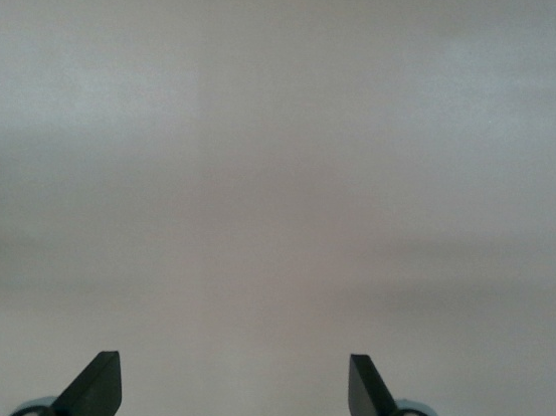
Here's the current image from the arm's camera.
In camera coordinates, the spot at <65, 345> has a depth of 0.613 metres.
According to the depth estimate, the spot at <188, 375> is 0.622 metres from the camera.
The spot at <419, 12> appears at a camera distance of 0.554 metres.
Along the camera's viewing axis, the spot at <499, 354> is 0.623 metres out.
